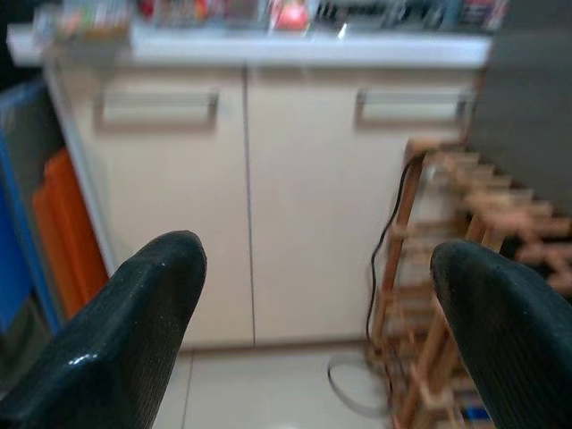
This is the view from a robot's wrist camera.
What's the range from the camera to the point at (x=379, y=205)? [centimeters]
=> roughly 72.6 cm
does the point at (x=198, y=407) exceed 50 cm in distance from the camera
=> yep
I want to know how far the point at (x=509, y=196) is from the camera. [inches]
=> roughly 17.8 in
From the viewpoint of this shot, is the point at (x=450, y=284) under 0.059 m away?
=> nope
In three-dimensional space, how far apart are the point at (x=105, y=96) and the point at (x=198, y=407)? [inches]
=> roughly 27.3 in
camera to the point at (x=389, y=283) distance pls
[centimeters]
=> roughly 82.1 cm
